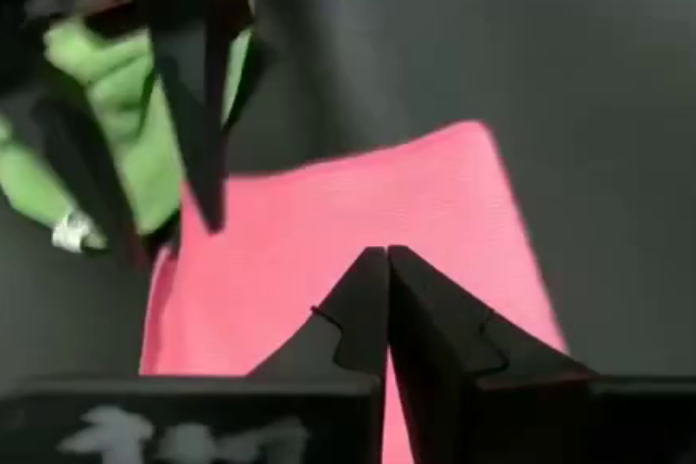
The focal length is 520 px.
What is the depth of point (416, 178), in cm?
23.4
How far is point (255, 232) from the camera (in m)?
0.239
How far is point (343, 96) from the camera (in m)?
0.279
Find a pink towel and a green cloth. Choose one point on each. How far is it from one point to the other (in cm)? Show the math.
Pink towel: at (418, 194), depth ≈ 22.9 cm
Green cloth: at (109, 66), depth ≈ 29.5 cm
Offset in the image plane ≈ 18.0 cm
Depth offset = 29.5 - 22.9 = 6.6 cm
Distance = √(offset in the image plane² + depth offset²) = √(18.0² + 6.6²) = 19.2 cm
